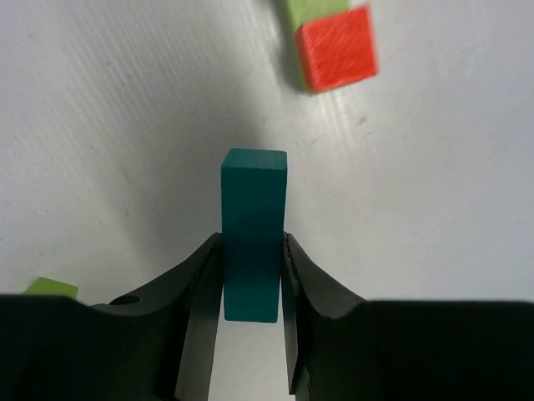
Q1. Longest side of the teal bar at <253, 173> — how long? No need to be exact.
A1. 3 inches

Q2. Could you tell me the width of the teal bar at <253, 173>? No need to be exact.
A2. 1 inch

